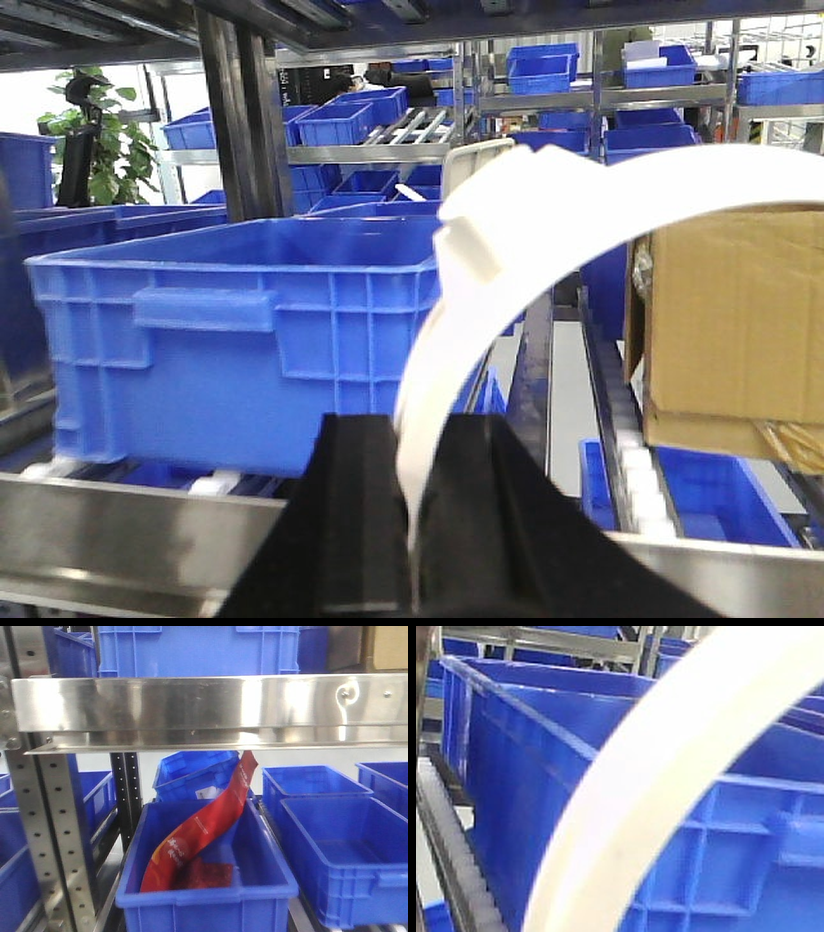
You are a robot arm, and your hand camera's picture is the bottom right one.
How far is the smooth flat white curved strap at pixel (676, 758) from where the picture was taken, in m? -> 0.095 meters
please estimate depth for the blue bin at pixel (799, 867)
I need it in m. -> 0.458 meters
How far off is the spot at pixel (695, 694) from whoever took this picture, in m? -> 0.099 meters
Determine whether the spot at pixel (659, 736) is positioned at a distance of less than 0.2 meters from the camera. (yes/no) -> yes
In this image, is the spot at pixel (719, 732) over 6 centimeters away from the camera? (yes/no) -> yes
